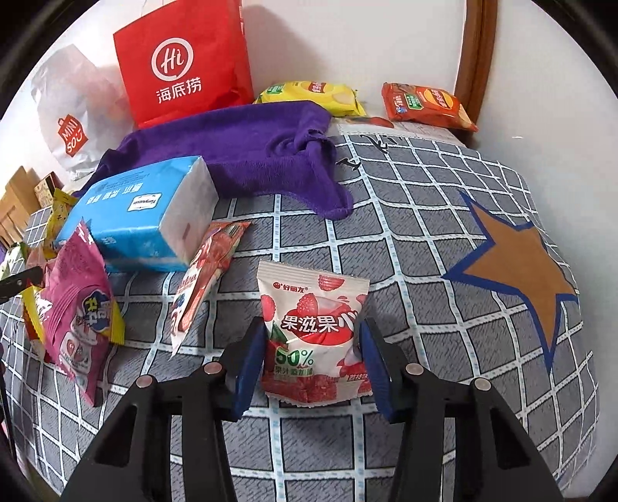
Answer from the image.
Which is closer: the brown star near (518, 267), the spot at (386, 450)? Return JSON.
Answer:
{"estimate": "spot at (386, 450)"}
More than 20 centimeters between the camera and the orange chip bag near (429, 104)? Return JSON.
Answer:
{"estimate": true}
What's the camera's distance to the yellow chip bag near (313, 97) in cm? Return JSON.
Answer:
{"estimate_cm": 33.2}
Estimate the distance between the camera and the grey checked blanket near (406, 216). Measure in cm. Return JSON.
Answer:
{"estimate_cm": 19.4}
